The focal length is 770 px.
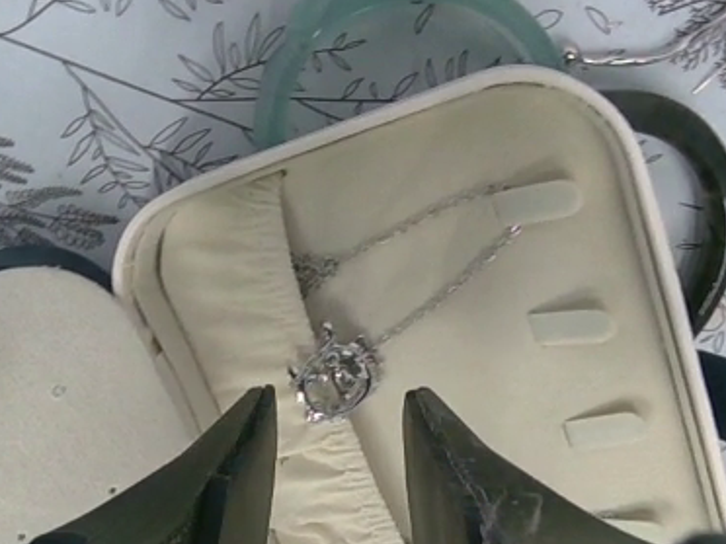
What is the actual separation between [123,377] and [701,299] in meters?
0.137

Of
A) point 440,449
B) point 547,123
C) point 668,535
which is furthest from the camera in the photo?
point 668,535

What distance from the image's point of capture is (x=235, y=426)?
0.388 feet

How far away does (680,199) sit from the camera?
18.9 centimetres

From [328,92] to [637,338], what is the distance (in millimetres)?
87

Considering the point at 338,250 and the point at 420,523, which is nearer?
the point at 420,523

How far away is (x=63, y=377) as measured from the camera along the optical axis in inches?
6.12

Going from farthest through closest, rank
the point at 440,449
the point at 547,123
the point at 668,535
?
the point at 668,535
the point at 547,123
the point at 440,449

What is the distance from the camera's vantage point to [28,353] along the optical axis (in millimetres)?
153

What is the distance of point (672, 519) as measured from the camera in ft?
0.553

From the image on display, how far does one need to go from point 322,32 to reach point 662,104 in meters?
0.075

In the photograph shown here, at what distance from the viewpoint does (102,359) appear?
157 mm

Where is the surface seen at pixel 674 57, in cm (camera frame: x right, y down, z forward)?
(7.2, -5.0, 18.1)

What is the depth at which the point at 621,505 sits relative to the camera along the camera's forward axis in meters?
0.170

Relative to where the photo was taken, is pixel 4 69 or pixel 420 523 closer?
pixel 420 523

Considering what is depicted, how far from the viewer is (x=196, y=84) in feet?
0.580

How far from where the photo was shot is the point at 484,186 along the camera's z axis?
0.154m

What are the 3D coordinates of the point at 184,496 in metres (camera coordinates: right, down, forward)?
(-0.021, 0.027, 0.090)

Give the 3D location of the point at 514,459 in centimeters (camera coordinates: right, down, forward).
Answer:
(3.4, 4.2, 17.1)

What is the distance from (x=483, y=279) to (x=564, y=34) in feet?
0.207

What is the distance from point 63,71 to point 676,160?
146 millimetres
